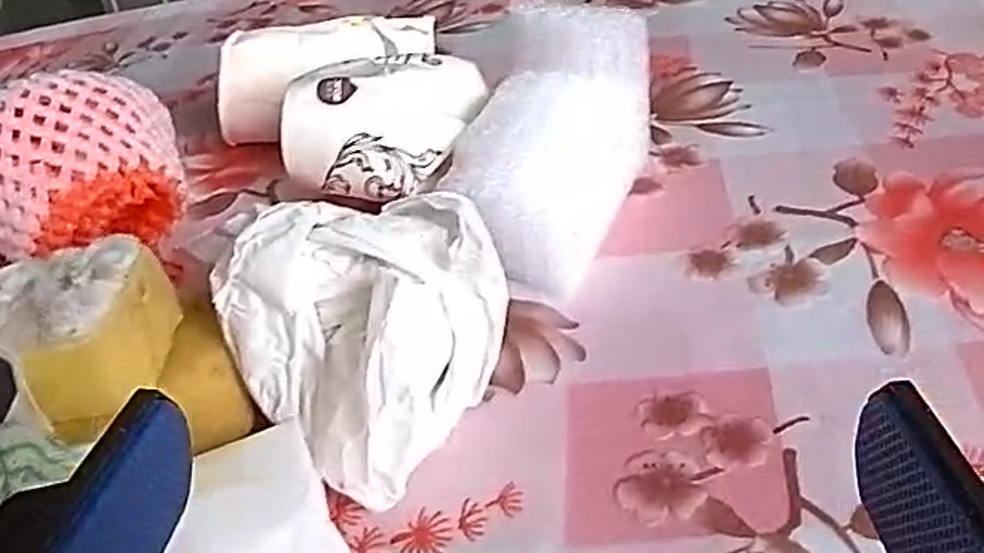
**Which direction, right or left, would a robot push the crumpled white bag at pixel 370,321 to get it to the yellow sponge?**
left

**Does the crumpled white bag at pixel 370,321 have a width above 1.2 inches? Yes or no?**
yes

